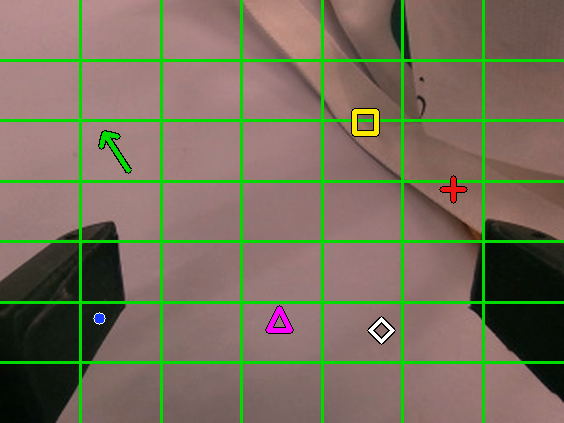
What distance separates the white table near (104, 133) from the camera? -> I'd estimate 14.3 cm.
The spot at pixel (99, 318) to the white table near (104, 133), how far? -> Approximately 8.6 cm.
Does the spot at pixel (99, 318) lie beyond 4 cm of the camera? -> yes
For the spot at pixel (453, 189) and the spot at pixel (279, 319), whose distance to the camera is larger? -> The spot at pixel (453, 189), it's more distant.
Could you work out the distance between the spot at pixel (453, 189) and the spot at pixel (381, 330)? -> 6.7 cm
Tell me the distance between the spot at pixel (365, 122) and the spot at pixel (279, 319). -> Approximately 9.5 cm.
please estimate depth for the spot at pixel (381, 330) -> Close to 15.2 cm.
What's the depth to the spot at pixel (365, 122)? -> About 17.4 cm.
